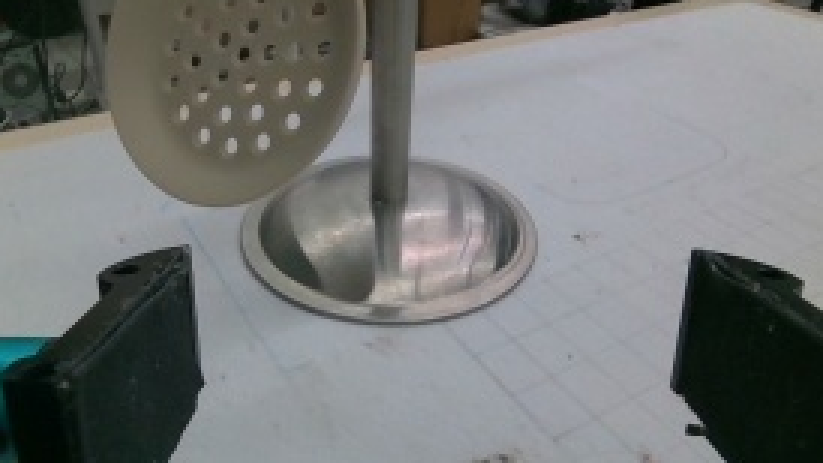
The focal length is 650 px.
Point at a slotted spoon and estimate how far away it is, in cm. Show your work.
Location: (238, 46)
Opposite edges: (109, 51), (364, 51)
Size in the image = 364 - 109 = 255 px
Physical size ~ 10.5 cm
Distance = focal length * physical size / size in the image = 650 * 10.5 / 255 = 26.8 cm
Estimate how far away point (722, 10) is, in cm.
66.6
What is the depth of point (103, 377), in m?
0.067
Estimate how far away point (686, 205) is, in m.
0.358
